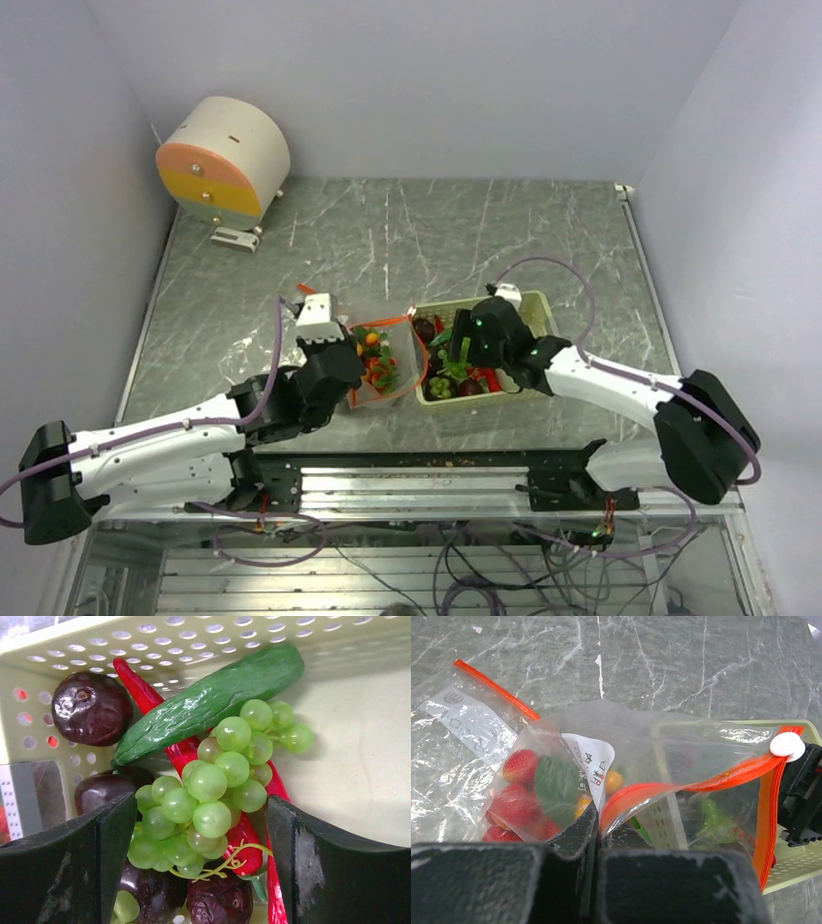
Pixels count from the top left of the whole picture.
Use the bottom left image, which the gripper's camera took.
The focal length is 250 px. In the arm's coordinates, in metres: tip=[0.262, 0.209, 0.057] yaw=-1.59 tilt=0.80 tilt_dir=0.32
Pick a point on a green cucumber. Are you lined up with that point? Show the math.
Green cucumber: pixel (212, 699)
Where the gripper would land, going straight down: (205, 796)
Offset right in the image ≈ 0.001 m
Offset up in the image ≈ 0.056 m
Image right, in the arm's axes = (cos(yaw), sin(yaw)) = (cos(-1.59), sin(-1.59)) = (-0.019, -1.000)
Image up, in the arm's axes = (-sin(yaw), cos(yaw)) = (1.000, -0.019)
Move = offset right × image right + offset up × image up = 0.001 × (-0.019, -1.000) + 0.056 × (1.000, -0.019) = (0.056, -0.002) m
Target = tip + move = (0.262, 0.209) + (0.056, -0.002) = (0.318, 0.207) m
Distance to move = √(0.056² + (-0.002)²) = 0.056 m
Lined up (within 0.02 m)? 0.056 ≥ 0.02, so no
